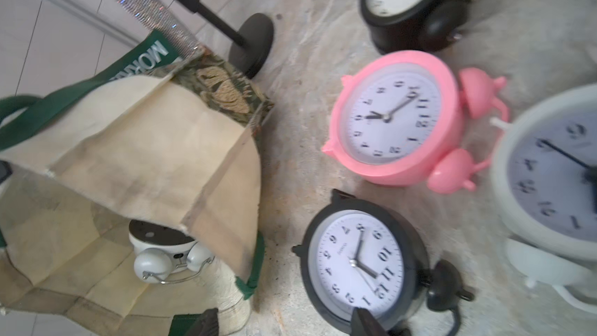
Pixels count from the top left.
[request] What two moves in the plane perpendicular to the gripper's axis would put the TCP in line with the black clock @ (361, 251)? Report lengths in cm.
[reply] The gripper should go 6.0 centimeters to the right and 4.5 centimeters down.
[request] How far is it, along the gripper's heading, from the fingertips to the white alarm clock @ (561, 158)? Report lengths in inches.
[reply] The white alarm clock @ (561, 158): 2.5 inches.
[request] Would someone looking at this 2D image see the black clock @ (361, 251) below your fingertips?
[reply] No.
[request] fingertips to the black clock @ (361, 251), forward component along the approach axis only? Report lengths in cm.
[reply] About 8.6 centimeters along the axis.
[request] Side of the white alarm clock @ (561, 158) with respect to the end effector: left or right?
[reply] The white alarm clock @ (561, 158)? right.
